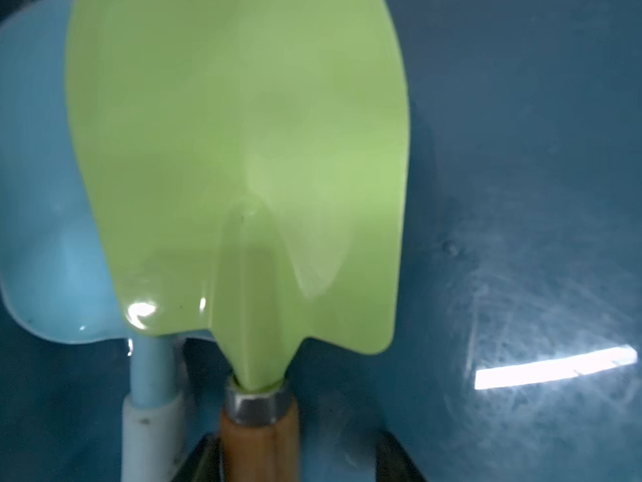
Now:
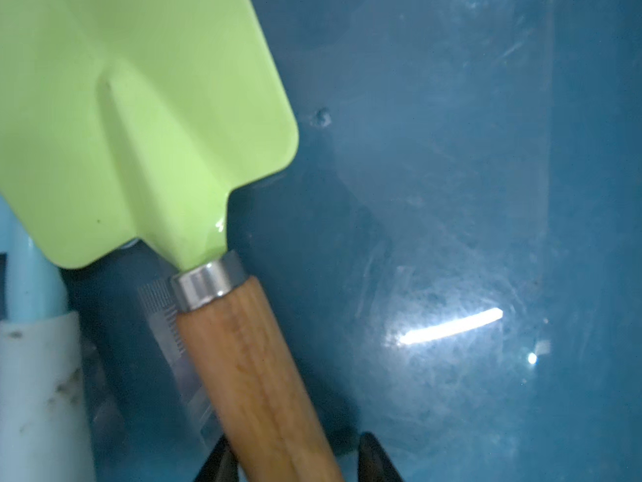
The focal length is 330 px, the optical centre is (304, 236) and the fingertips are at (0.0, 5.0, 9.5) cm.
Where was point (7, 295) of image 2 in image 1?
[132, 379]
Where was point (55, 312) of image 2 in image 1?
[173, 396]
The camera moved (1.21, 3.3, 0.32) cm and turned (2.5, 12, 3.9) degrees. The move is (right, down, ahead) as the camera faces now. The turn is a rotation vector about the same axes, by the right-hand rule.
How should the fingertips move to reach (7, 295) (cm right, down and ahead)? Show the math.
In image 1: (132, 379)
Lens distortion: small
Corrected for the turn = (132, 379) rotated by (-2.5, -12, -3.9) degrees = (39, 435)
Parallax in y = 435 - 295 = 140 px
Pixels from centre = 435 - 236 = 199 px
Depth = (focal length × move down - pixels from centre × move ahead) / parallax = (330 × 3.3 - 199 × 0.32) / 140 = (1089 - 63.68) / 140 = 1025.32 / 140 = 7.3 cm
Right of the camera = (x - centre x) × depth / focal length = (7 - 304) × 7.3 / 330 = -6.6 cm
Down from the camera = (y - centre y) × depth / focal length = (295 - 236) × 7.3 / 330 = 1.3 cm
From the fingertips = (right, down, depth) - fingertips = (-6.6, 1.3, 7.3) - (0.0, 5.0, 9.5) = (-6.6, -3.7, -2.2) cm
Between the fingers? no
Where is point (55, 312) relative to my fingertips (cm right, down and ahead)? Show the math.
In image 1: (173, 396)
Lens distortion: small
Corrected for the turn = (173, 396) rotated by (-2.5, -12, -3.9) degrees = (94, 446)
Parallax in y = 446 - 312 = 134 px
Pixels from centre = 446 - 236 = 210 px
Depth = (focal length × move down - pixels from centre × move ahead) / parallax = (330 × 3.3 - 210 × 0.32) / 134 = (1089 - 67.2) / 134 = 1021.8 / 134 = 7.6 cm
Right of the camera = (x - centre x) × depth / focal length = (55 - 304) × 7.6 / 330 = -5.7 cm
Down from the camera = (y - centre y) × depth / focal length = (312 - 236) × 7.6 / 330 = 1.8 cm
From the fingertips = (right, down, depth) - fingertips = (-5.7, 1.8, 7.6) - (0.0, 5.0, 9.5) = (-5.7, -3.2, -1.9) cm
Between the fingers? no
